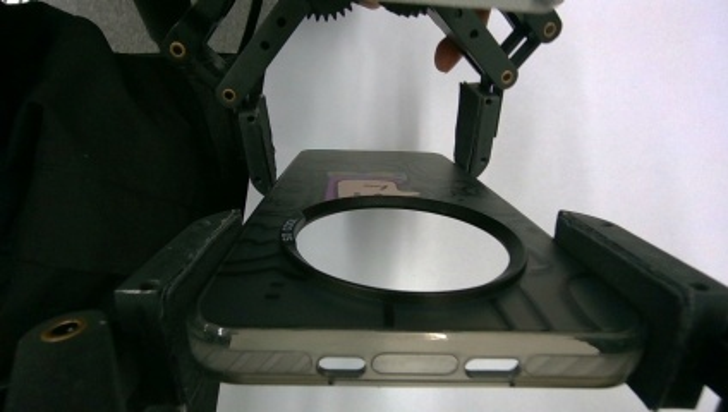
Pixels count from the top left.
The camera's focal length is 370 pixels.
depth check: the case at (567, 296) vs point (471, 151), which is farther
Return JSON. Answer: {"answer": "point (471, 151)"}
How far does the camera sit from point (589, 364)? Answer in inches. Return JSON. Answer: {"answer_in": 2.5}
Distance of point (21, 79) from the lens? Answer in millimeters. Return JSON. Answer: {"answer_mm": 255}
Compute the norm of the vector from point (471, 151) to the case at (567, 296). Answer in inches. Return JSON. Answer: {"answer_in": 4.3}
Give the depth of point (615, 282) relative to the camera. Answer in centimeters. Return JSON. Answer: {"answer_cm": 7.4}
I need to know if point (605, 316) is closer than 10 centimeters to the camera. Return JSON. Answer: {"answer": true}
